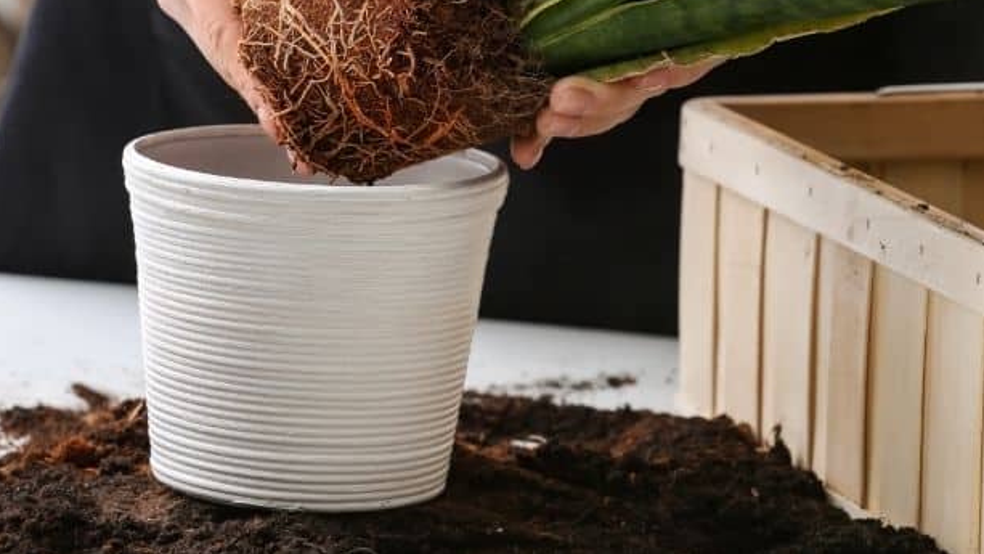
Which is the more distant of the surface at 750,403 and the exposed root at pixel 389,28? the surface at 750,403
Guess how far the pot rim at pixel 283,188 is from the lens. approximately 1.16 m
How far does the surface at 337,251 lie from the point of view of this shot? approximately 1.17 m
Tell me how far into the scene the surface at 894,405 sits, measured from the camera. approximately 1.23 m
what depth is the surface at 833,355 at approximately 1.28 m
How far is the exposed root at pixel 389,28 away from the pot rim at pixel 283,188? approximately 0.08 m
